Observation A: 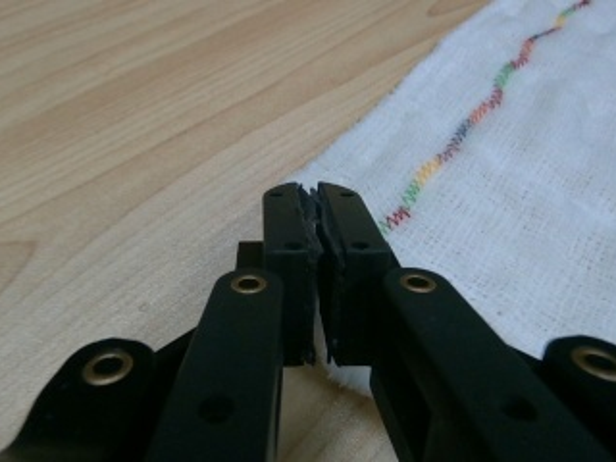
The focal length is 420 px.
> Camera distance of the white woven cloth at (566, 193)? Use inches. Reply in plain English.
5.7 in from the camera.
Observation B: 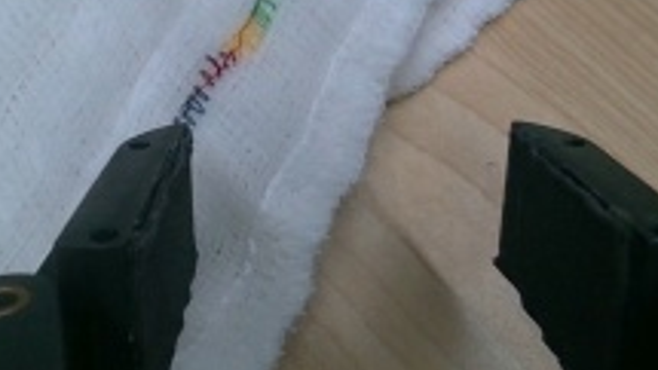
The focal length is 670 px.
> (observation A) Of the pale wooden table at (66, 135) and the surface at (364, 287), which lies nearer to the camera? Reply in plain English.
The surface at (364, 287) is closer.
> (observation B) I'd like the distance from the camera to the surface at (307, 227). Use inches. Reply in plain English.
About 4.8 in from the camera.
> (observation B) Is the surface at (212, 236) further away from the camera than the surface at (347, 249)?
no
